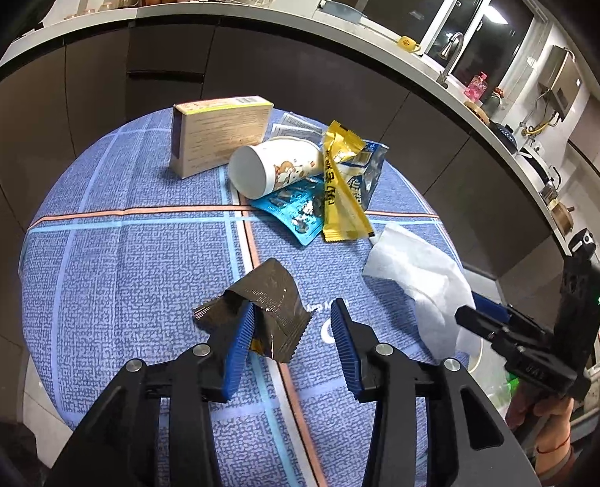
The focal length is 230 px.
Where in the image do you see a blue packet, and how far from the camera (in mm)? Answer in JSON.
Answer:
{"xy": [296, 209], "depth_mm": 215}

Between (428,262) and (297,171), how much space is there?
0.146 m

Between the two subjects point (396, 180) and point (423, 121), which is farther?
point (423, 121)

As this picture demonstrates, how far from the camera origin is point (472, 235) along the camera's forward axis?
110.9 cm

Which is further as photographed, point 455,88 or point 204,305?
point 455,88

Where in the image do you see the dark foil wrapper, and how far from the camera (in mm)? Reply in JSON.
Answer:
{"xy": [267, 299], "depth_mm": 119}

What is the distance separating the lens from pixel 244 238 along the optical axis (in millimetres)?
193

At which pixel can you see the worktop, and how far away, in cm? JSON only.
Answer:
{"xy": [121, 269], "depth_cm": 13.4}

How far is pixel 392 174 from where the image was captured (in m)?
0.379

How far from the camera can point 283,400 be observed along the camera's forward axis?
12.3 cm

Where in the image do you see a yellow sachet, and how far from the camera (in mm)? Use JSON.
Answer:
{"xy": [343, 193], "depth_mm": 216}

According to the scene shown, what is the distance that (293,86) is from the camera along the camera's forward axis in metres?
0.642

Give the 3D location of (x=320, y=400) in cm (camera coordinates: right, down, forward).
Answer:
(1.5, 10.5, 13.0)

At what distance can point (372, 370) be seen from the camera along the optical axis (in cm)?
7.0

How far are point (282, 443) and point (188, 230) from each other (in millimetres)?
174

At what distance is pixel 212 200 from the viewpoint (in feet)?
0.673

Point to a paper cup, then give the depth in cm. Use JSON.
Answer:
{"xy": [273, 169], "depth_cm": 19.5}

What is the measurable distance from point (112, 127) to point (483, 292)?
2.362 meters

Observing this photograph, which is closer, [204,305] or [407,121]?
[204,305]

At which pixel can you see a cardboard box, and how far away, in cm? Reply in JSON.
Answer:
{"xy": [220, 133], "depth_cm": 20.2}

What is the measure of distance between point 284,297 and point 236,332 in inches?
1.77

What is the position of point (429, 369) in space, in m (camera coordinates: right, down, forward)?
(0.048, 0.046, 0.067)

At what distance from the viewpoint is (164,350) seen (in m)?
0.116
